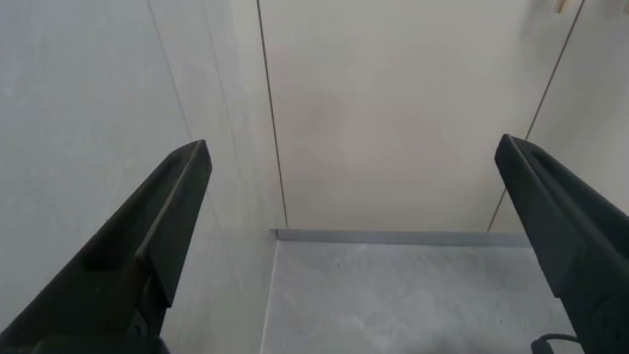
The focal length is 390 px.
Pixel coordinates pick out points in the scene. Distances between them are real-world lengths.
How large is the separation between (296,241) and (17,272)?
0.72 metres

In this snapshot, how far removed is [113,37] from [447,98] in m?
0.45

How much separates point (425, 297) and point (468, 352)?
4.82 inches

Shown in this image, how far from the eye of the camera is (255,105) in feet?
1.82

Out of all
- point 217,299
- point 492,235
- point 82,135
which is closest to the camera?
point 82,135

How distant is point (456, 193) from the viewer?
2.236 ft

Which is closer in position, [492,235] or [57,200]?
[57,200]

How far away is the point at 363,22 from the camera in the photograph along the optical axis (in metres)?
0.46

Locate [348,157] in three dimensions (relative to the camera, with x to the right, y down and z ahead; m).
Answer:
(0.055, -0.031, 0.627)

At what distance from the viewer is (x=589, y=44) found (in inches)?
18.96

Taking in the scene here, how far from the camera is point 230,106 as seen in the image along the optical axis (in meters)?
0.44

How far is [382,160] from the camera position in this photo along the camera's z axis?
63.0 cm

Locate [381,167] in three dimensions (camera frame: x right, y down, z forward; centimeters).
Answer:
(11.2, -1.6, 64.1)

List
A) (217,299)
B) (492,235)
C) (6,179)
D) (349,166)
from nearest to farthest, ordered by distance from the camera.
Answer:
(6,179) < (217,299) < (349,166) < (492,235)

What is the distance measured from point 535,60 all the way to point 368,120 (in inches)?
9.25

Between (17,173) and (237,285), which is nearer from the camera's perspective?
(17,173)

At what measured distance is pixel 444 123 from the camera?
0.57 metres

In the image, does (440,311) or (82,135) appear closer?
(82,135)

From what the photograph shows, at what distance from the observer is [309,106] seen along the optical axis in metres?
0.56

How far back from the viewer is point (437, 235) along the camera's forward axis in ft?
2.76

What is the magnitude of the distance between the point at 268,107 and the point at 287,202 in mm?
209

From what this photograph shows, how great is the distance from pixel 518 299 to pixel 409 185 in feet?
1.14

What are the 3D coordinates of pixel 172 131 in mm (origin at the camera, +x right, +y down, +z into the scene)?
(-105, -34, 290)
